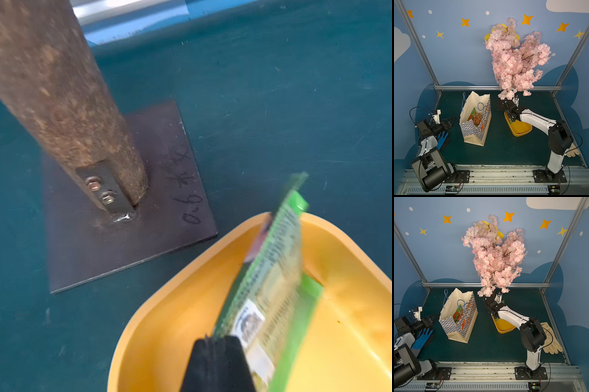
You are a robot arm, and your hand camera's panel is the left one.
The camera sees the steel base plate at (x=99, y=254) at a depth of 0.26m.
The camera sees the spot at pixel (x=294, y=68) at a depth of 0.32m.
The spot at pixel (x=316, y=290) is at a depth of 0.23m.
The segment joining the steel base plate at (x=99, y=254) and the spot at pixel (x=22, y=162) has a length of 0.13m.
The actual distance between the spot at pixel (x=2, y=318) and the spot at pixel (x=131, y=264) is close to 0.11m.
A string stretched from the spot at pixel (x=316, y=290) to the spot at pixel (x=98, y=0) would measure 0.33m.
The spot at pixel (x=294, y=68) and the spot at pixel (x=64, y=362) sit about 0.33m from each other.
